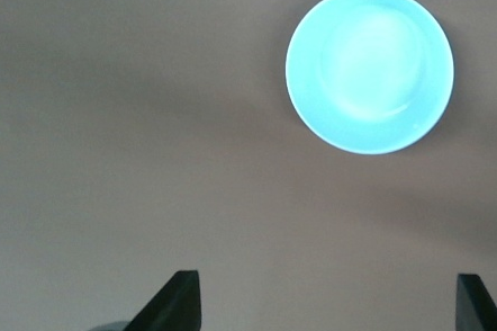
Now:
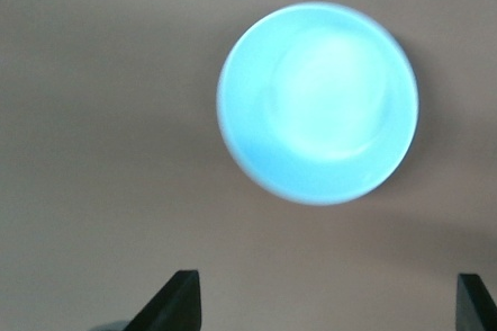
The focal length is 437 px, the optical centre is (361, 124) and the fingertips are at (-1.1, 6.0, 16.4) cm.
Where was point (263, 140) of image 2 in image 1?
[313, 98]
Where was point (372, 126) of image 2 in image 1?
[406, 93]
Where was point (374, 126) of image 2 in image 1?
[408, 93]
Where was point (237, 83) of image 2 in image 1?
[299, 50]
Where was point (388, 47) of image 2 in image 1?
[429, 27]
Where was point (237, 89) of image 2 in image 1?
[298, 55]
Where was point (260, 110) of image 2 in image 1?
[312, 73]
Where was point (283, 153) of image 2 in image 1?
[327, 109]
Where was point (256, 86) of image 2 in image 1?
[312, 52]
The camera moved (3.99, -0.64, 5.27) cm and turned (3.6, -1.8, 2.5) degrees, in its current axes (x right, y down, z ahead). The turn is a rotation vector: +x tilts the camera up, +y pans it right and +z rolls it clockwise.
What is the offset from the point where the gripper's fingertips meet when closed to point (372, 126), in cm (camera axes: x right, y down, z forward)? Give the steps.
In image 1: (406, 93)
Lens distortion: small
Without the rotation = (406, 93) rotated by (-3.6, 1.8, -2.5) degrees = (419, 118)
Parallax in x = 419 - 372 = 47 px
Pixels from centre = 419 - 361 = 58 px
Depth = (focal length · move right - pixels from centre · move ahead) / parallax = (437 · 3.99 - 58 · 5.27) / 47 = (1743.63 - 305.66) / 47 = 1437.97 / 47 = 30.6 cm
Right of the camera = (x - centre x) · depth / focal length = (372 - 361) · 30.6 / 437 = 0.8 cm
Down from the camera = (y - centre y) · depth / focal length = (126 - 124) · 30.6 / 437 = 0.1 cm
From the fingertips = (right, down, depth) - fingertips = (0.8, 0.1, 30.6) - (-1.1, 6.0, 16.4) = (1.9, -5.9, 14.2) cm
Between the fingers? no
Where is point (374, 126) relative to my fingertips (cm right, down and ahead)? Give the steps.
In image 1: (408, 93)
Lens distortion: small
Without the rotation = (408, 93) rotated by (-3.6, 1.8, -2.5) degrees = (421, 118)
Parallax in x = 421 - 374 = 47 px
Pixels from centre = 421 - 361 = 60 px
Depth = (focal length · move right - pixels from centre · move ahead) / parallax = (437 · 3.99 - 60 · 5.27) / 47 = (1743.63 - 316.2) / 47 = 1427.43 / 47 = 30.4 cm
Right of the camera = (x - centre x) · depth / focal length = (374 - 361) · 30.4 / 437 = 0.9 cm
Down from the camera = (y - centre y) · depth / focal length = (126 - 124) · 30.4 / 437 = 0.1 cm
From the fingertips = (right, down, depth) - fingertips = (0.9, 0.1, 30.4) - (-1.1, 6.0, 16.4) = (2.0, -5.9, 14.0) cm
Between the fingers? no
